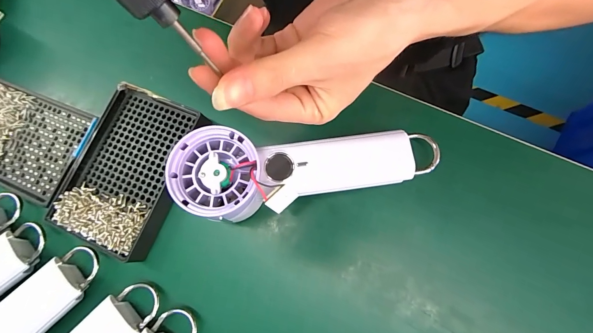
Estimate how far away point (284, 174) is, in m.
0.207
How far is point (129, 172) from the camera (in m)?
0.249
